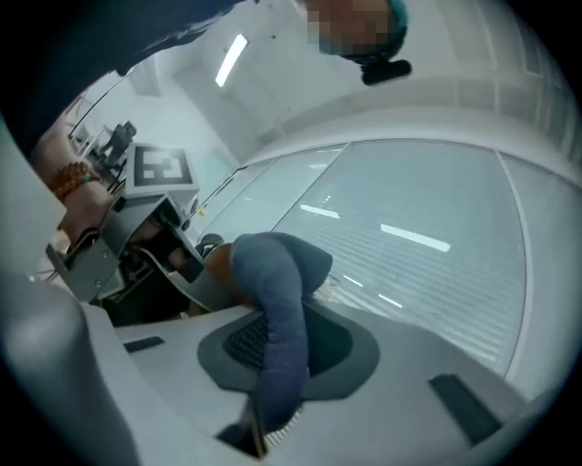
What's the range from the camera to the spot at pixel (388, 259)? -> 0.371 metres
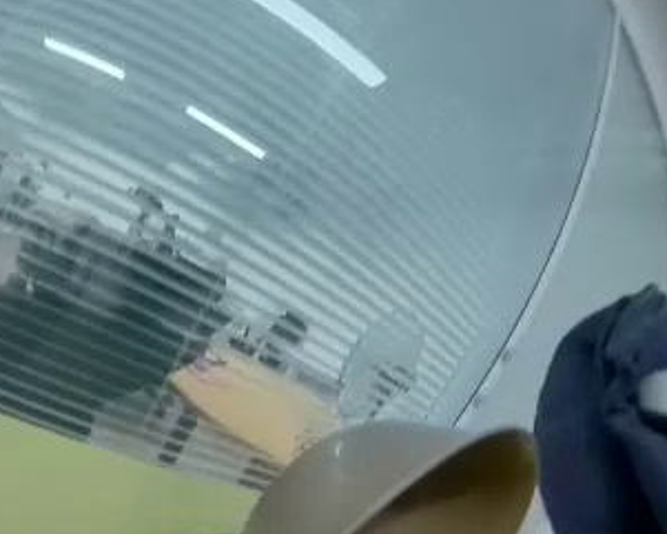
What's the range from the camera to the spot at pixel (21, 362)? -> 0.271 metres
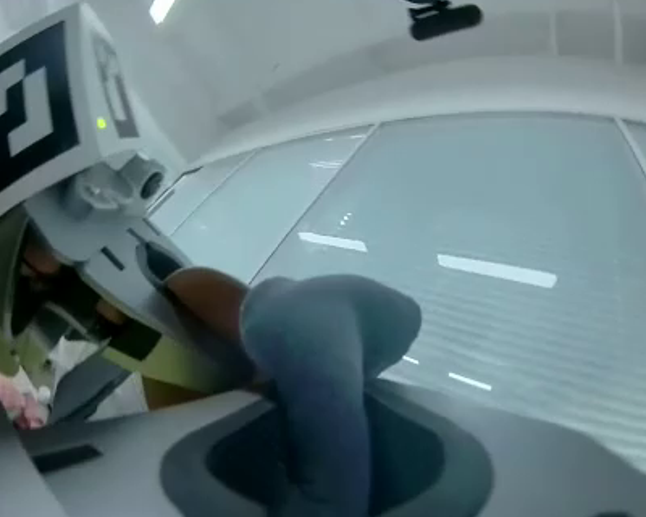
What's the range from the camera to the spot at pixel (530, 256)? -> 0.407 metres
